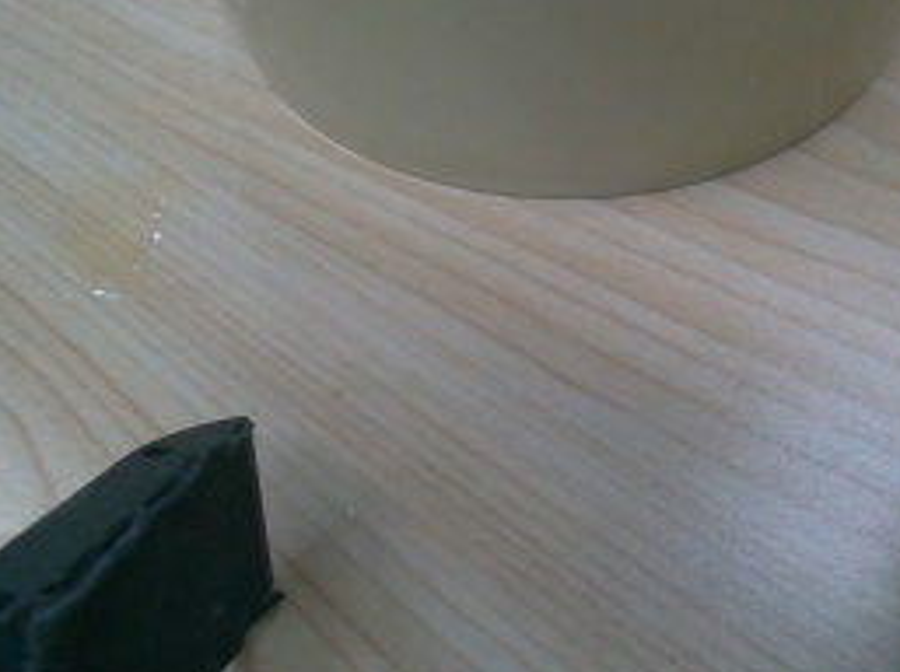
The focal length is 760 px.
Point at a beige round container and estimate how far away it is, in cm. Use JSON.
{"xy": [527, 78], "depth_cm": 10.3}
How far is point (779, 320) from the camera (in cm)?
11.4
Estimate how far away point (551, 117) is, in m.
0.109
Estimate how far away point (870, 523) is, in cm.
10.0
